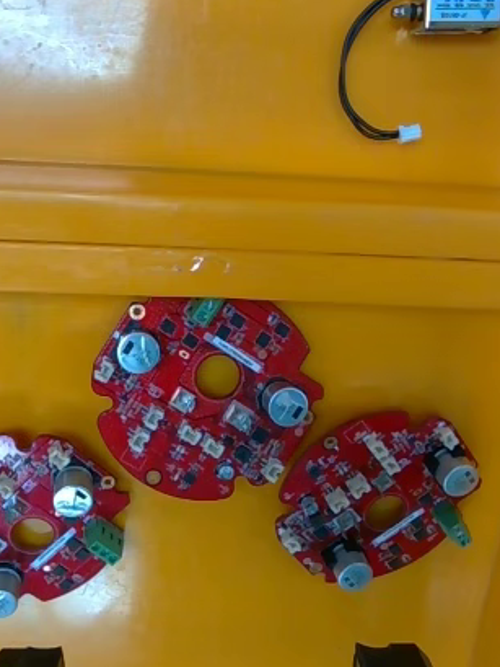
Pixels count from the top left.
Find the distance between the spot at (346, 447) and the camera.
Looking through the camera, the spot at (346, 447) is about 10.7 inches away.
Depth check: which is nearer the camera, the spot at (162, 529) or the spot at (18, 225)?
From the camera's viewpoint, the closer of the spot at (162, 529) and the spot at (18, 225) is the spot at (18, 225).
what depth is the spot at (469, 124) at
The distance between the lens and the spot at (469, 124) is 10.0 inches.
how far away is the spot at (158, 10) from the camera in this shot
The z-distance from the camera to the spot at (158, 10) is 9.1 inches.
